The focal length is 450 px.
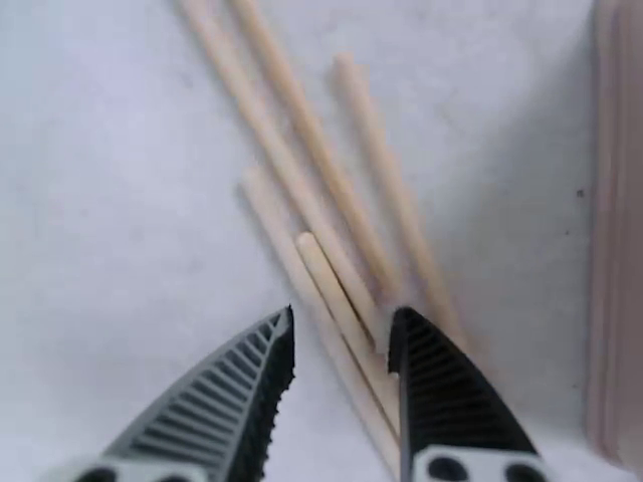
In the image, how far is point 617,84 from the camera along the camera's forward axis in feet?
0.35

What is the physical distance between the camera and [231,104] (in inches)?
4.51

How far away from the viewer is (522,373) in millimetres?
129

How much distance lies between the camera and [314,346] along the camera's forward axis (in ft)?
0.42

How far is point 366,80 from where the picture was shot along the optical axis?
113 mm

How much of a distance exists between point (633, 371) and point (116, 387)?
142 millimetres

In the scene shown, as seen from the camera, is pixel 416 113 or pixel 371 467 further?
pixel 371 467

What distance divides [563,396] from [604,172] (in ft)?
0.21

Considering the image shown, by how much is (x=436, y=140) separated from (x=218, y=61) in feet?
0.19

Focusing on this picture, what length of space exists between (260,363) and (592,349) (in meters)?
0.09

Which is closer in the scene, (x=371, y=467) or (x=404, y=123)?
(x=404, y=123)

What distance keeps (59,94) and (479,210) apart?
11.2cm

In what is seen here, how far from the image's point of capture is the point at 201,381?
97mm

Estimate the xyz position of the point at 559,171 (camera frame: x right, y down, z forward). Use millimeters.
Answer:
(61, -18, 117)

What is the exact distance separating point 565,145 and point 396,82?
46 mm

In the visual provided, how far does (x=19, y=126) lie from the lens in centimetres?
11.7

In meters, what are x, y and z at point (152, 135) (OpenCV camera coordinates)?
(-0.044, -0.028, 0.117)

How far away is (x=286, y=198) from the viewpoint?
0.12 m

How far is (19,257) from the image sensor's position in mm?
126

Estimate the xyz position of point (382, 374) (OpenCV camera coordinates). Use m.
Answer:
(0.017, 0.038, 0.130)
